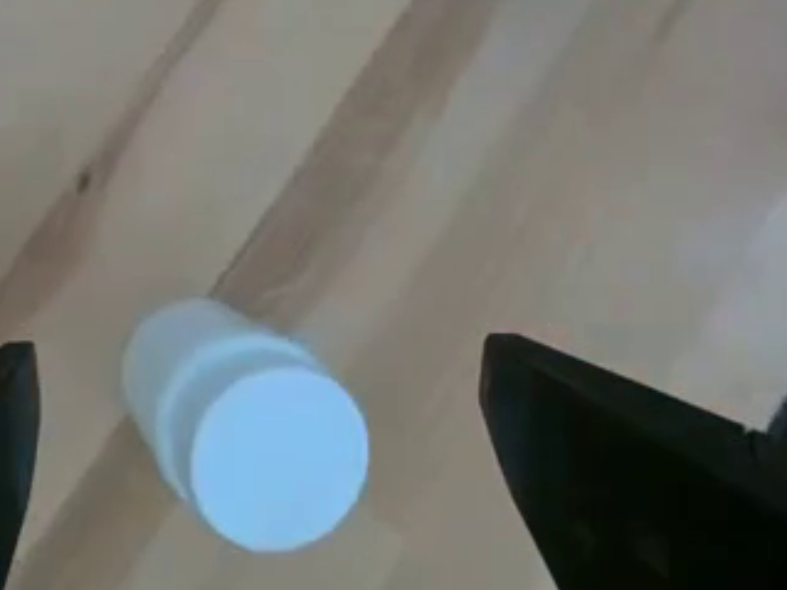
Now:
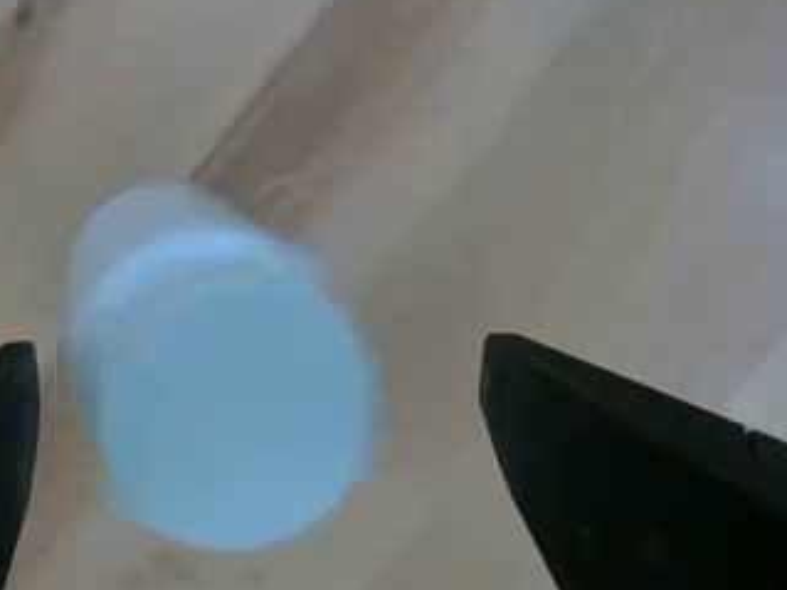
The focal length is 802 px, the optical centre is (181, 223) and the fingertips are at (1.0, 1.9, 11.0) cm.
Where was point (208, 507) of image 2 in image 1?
[251, 520]
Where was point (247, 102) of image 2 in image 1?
[247, 237]
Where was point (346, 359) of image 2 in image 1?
[343, 411]
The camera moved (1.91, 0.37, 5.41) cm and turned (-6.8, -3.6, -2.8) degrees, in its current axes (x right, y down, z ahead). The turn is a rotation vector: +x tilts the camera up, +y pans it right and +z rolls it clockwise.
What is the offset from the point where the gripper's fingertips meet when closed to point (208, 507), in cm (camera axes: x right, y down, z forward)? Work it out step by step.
Match in image 1: (251, 520)
Lens distortion: small
With the camera's turn undone = (251, 520) rotated by (6.8, 3.6, 2.8) degrees = (287, 422)
Shift in y = 422 − 507 = -85 px
Pixels from centre = 422 − 223 = 199 px
Depth = (focal length × move down − pixels from centre × move ahead) / shift = (802 × 0.37 − 199 × 5.41) / (-85) = (296.74 − 1076.59) / (-85) = -779.85 / (-85) = 9.2 cm
Right of the camera = (x − centre x) × depth / focal length = (208 − 181) × 9.2 / 802 = 0.3 cm
Down from the camera = (y − centre y) × depth / focal length = (507 − 223) × 9.2 / 802 = 3.3 cm
Offset = (right, down, depth) − fingertips = (0.3, 3.3, 9.2) − (1.0, 1.9, 11.0) = (-0.7, 1.4, -1.8) cm
Between the fingers? yes
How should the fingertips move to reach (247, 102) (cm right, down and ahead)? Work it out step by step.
Match in image 1: (247, 237)
Lens distortion: small
With the camera's turn undone = (247, 237) rotated by (6.8, 3.6, 2.8) degrees = (300, 146)
Shift in x = 300 − 247 = 53 px
Pixels from centre = 300 − 181 = 119 px
Depth = (focal length × move right − pixels from centre × move ahead) / shift = (802 × 1.91 − 119 × 5.41) / 53 = (1531.82 − 643.79) / 53 = 888.03 / 53 = 16.8 cm
Right of the camera = (x − centre x) × depth / focal length = (247 − 181) × 16.8 / 802 = 1.4 cm
Down from the camera = (y − centre y) × depth / focal length = (102 − 223) × 16.8 / 802 = -2.5 cm
Offset = (right, down, depth) − fingertips = (1.4, -2.5, 16.8) − (1.0, 1.9, 11.0) = (0.4, -4.4, 5.8) cm
Between the fingers? no
